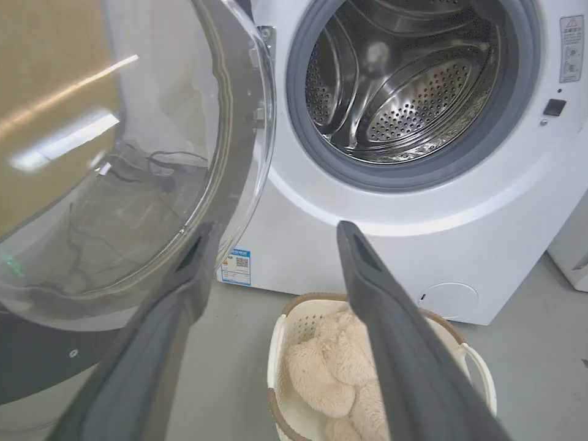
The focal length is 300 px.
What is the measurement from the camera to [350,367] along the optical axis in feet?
1.493

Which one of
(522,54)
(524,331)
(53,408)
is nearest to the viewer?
(522,54)

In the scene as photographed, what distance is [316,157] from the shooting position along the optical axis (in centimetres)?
51.1

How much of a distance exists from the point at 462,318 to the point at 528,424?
0.205 metres

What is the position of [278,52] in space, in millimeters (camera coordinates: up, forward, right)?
(243, 425, -24)

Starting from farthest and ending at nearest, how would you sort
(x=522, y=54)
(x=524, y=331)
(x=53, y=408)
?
(x=524, y=331)
(x=53, y=408)
(x=522, y=54)

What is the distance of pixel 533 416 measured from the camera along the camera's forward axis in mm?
538

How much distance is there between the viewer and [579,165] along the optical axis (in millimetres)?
431

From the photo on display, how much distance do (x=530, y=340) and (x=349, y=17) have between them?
2.750 feet

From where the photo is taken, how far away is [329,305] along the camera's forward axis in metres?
0.539

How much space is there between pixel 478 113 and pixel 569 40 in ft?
0.437

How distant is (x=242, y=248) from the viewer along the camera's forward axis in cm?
63.1

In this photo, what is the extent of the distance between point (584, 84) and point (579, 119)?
0.152 ft

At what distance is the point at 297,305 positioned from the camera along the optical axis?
521 millimetres

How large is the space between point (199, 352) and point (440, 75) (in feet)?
2.772

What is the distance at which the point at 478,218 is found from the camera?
50.7 cm

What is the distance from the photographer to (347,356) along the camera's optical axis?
0.455 metres

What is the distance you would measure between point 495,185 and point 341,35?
0.496 meters

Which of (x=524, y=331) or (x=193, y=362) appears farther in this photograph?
(x=524, y=331)

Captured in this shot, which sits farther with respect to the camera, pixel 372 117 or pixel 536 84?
pixel 372 117

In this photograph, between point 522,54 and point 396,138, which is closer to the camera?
point 522,54

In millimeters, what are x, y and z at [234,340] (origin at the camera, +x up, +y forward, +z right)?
(-250, 622, -126)

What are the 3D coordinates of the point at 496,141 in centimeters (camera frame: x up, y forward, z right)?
(11.9, 45.0, 30.3)
